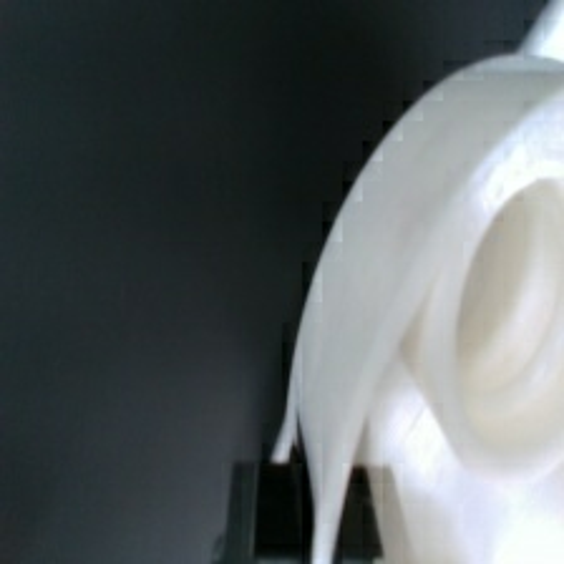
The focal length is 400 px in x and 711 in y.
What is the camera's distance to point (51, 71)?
5.22 inches

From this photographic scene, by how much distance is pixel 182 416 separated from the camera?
0.155m

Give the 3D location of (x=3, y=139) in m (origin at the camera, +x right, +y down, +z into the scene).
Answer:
(-0.095, -0.026, 0.134)

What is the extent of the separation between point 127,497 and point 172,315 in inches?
1.78

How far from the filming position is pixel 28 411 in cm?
14.7

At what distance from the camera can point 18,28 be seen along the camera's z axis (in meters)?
0.129

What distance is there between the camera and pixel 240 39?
5.40 inches

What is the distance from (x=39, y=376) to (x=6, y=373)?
0.037ft

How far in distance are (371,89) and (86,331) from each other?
0.116 meters

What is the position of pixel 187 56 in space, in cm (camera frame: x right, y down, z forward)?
(-3.3, -4.2, 13.6)

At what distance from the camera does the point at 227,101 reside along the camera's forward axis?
0.459 feet

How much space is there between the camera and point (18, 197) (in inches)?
5.38

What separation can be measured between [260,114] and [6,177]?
0.087m

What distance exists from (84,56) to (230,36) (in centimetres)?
4.9

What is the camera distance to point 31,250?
140 millimetres

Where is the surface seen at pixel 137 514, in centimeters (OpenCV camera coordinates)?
(-5.9, 5.3, 15.8)

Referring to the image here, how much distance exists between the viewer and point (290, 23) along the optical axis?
0.140 m
